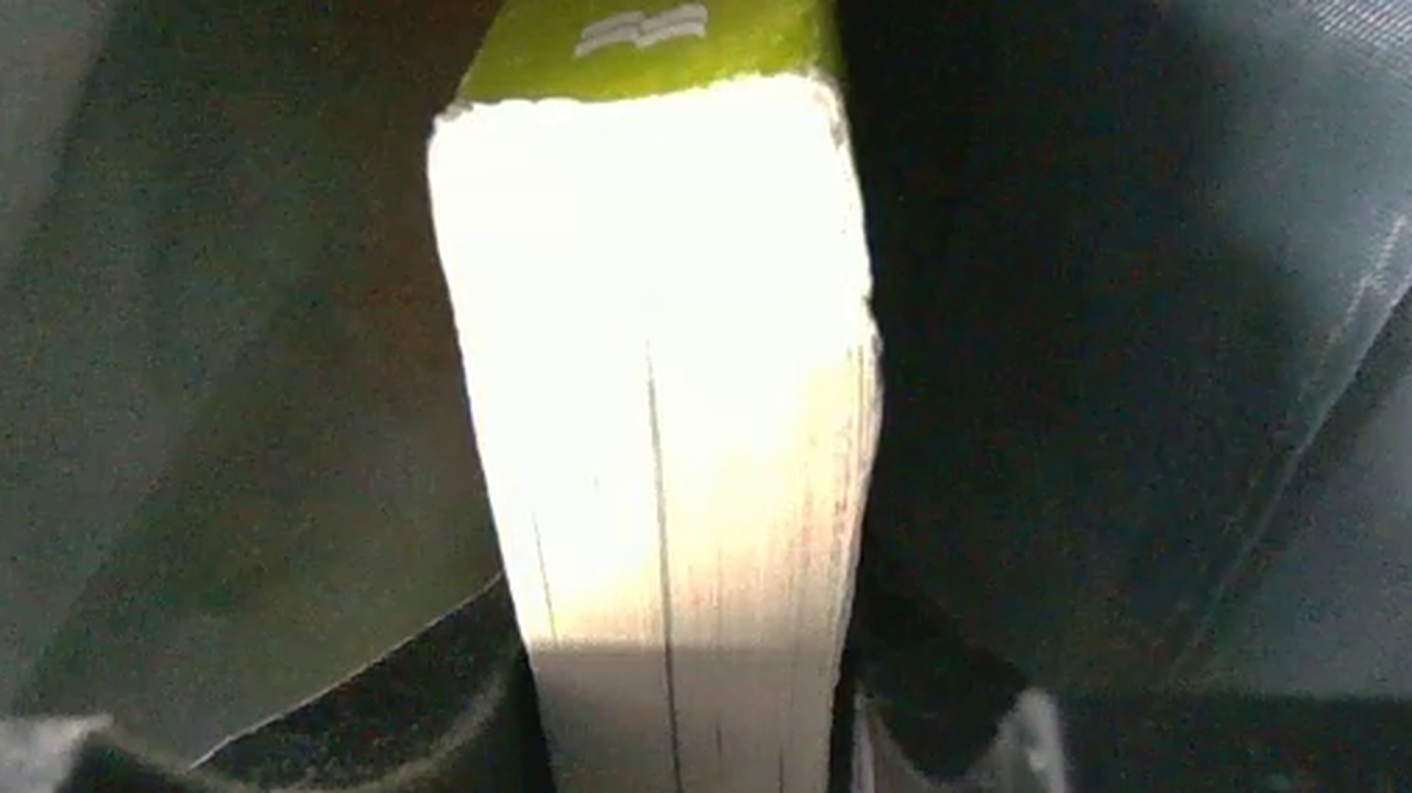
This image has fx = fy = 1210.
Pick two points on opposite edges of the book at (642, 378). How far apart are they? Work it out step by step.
Actual size: about 2.7 cm
Edges: (471, 402), (877, 346)
Apparent size = sqrt((877 - 471)^2 + (402 - 346)^2) = 410 px
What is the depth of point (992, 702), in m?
0.081
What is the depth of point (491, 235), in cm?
7.4
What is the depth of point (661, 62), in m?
0.074
